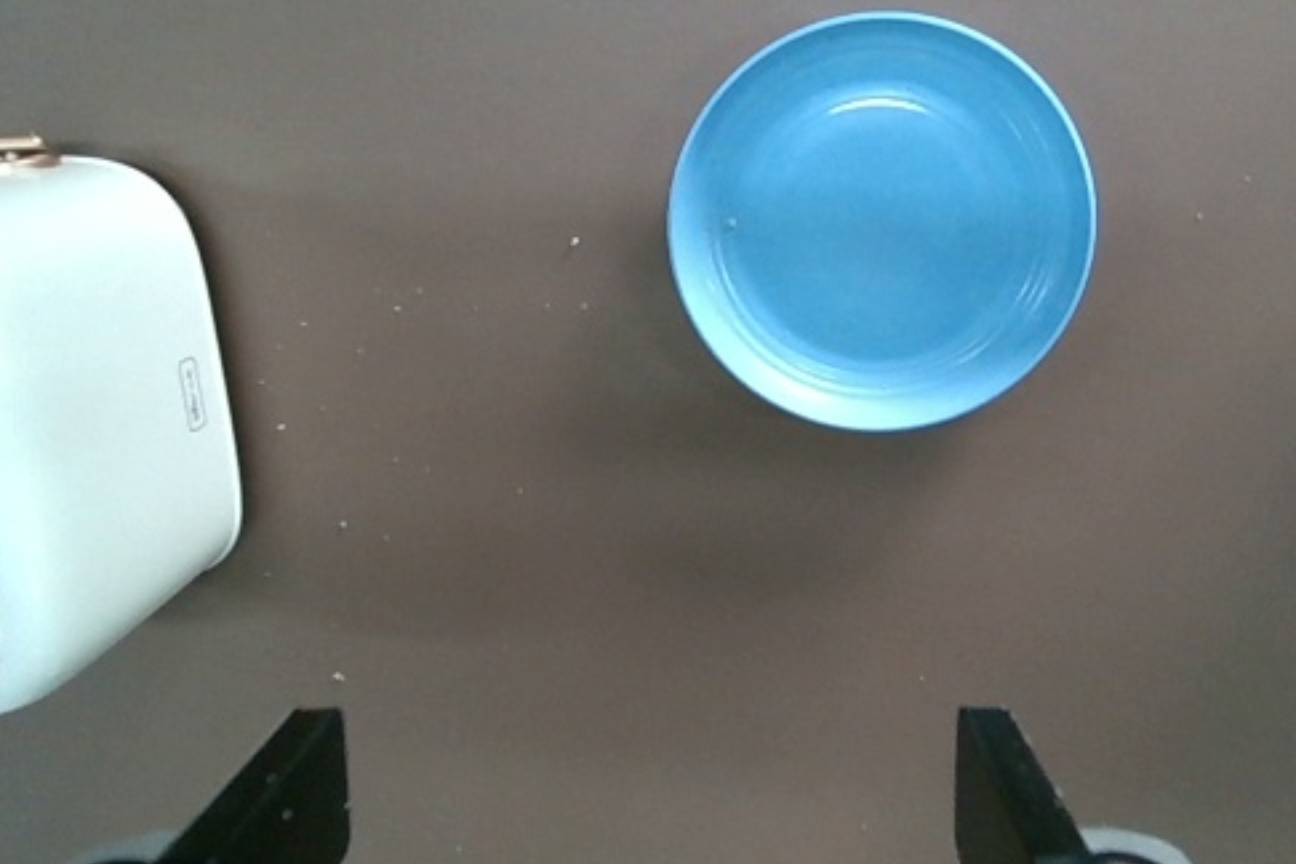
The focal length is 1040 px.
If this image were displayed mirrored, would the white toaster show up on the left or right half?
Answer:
right
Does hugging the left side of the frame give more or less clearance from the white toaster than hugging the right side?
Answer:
less
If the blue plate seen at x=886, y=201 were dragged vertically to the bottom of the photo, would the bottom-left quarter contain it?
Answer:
no
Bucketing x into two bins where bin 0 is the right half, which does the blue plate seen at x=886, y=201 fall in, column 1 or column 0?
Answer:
column 0
